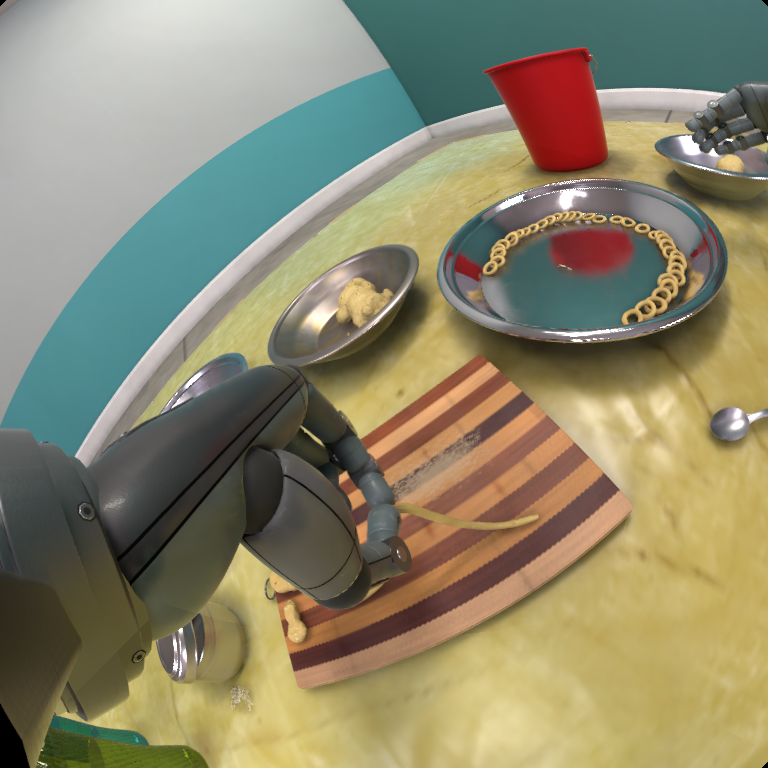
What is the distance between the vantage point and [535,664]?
151mm

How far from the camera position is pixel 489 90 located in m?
1.19

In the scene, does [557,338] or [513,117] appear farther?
[513,117]

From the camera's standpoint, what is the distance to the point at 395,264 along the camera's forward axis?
54.4 centimetres

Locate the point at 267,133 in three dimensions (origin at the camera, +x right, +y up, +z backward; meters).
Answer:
(-0.600, 1.289, -1.248)

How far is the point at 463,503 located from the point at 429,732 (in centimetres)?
20.1

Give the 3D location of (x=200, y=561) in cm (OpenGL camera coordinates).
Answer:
(-3.8, -3.7, -5.3)

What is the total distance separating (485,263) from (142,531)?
524 mm

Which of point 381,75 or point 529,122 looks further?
point 381,75

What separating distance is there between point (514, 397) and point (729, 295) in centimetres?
31.5

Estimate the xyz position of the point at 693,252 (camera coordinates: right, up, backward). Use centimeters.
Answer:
(39.2, 16.6, -25.3)

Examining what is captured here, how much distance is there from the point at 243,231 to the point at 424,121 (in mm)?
1418

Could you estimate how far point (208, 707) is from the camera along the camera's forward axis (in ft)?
0.69

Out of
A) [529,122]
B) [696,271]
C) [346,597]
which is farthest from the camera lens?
[529,122]

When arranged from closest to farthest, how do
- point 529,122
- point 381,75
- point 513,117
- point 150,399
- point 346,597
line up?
point 346,597, point 529,122, point 513,117, point 150,399, point 381,75

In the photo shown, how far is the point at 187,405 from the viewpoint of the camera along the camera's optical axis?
83 millimetres

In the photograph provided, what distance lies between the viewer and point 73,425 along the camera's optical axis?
1152mm

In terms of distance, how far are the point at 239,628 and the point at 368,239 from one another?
2.906 ft

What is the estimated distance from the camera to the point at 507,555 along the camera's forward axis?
206mm

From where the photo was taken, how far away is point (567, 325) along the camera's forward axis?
322mm

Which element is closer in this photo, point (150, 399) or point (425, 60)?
point (150, 399)

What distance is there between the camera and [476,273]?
0.46 m

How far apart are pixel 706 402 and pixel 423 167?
4.501ft
